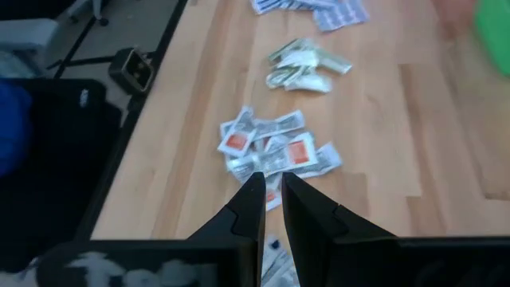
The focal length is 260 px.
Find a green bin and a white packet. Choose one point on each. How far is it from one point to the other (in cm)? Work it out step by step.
Green bin: at (495, 29), depth ≈ 25.2 cm
White packet: at (236, 142), depth ≈ 28.0 cm
Difference in the image plane ≈ 27.9 cm
Depth difference = 28.0 - 25.2 = 2.8 cm
Straight-line distance = √(difference in the image plane² + depth difference²) = √(27.9² + 2.8²) = 28.0 cm
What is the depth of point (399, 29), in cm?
31.7
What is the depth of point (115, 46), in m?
2.009
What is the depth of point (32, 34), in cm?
68.7
